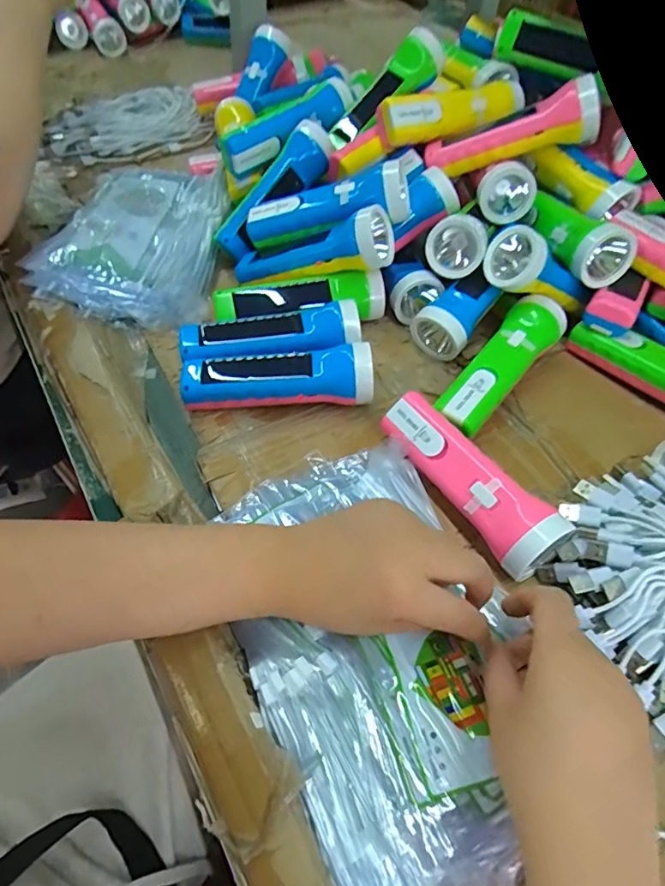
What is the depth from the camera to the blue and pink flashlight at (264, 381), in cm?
43.3
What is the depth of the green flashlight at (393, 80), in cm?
55.8
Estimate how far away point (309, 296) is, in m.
0.456
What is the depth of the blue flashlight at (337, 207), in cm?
49.8
